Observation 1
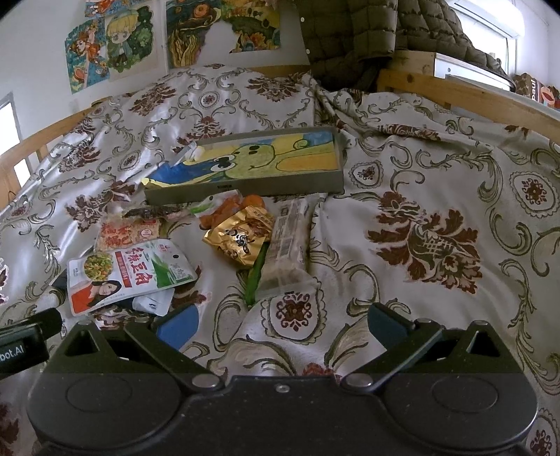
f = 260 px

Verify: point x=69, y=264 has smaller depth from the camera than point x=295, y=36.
yes
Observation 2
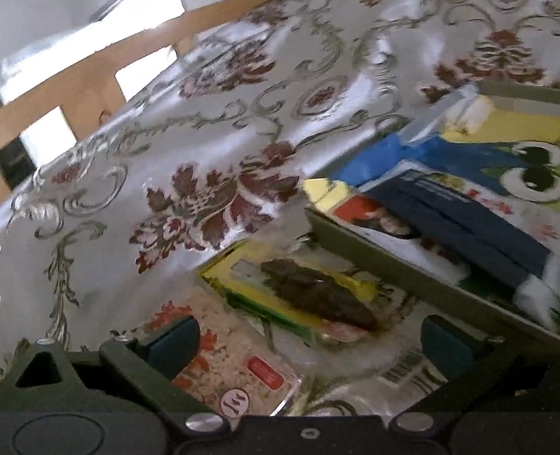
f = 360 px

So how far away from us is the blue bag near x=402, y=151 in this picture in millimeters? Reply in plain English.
About 291mm.
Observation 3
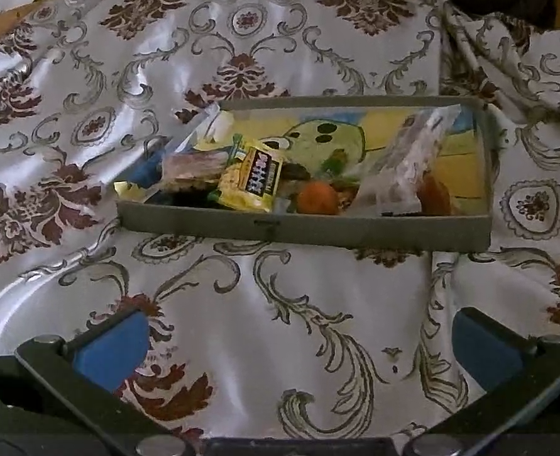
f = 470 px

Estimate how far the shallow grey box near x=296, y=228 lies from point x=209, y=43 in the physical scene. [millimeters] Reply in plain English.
Roughly 442mm.
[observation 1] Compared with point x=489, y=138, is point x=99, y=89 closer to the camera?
no
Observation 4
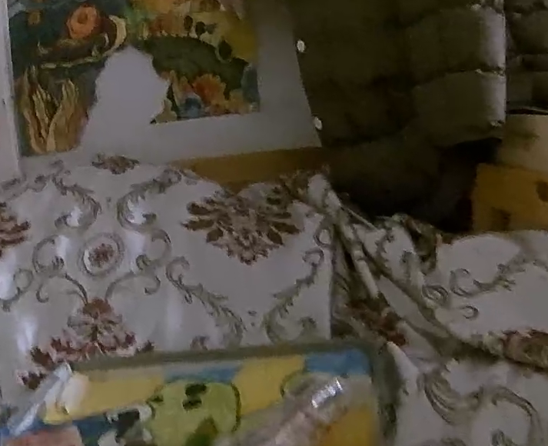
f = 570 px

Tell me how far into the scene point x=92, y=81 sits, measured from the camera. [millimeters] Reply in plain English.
Somewhere near 1206mm.
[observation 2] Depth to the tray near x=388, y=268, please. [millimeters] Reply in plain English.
It's roughly 195mm from the lens.
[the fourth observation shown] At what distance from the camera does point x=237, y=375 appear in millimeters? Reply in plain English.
Its depth is about 592mm.
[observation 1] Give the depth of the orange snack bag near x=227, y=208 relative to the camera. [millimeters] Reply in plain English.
Around 360mm.
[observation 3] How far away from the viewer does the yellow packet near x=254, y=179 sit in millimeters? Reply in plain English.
I'd estimate 432mm.
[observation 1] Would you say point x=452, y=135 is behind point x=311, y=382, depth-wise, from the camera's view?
yes
